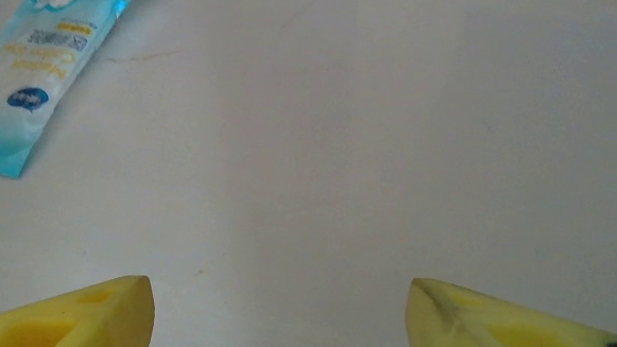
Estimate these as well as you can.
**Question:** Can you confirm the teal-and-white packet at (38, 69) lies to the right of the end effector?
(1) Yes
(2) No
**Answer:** 2

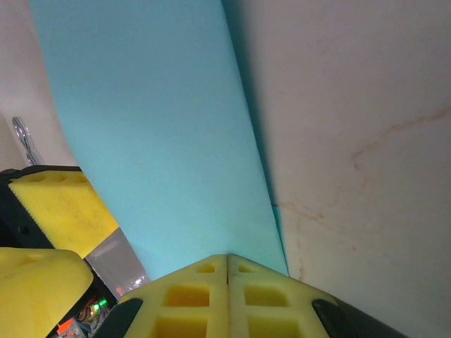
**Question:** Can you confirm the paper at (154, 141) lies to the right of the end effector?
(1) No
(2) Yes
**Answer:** 1

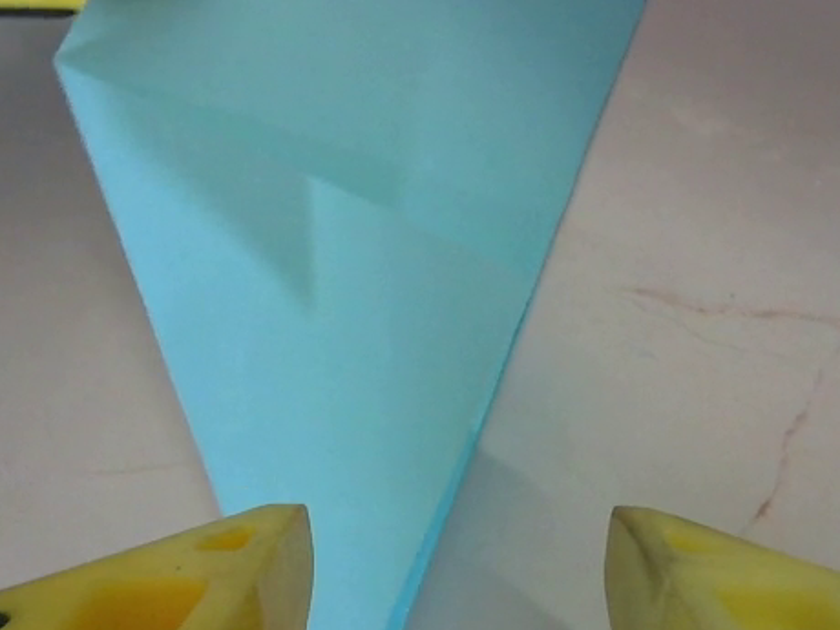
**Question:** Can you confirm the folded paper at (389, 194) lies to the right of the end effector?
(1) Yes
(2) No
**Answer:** 2

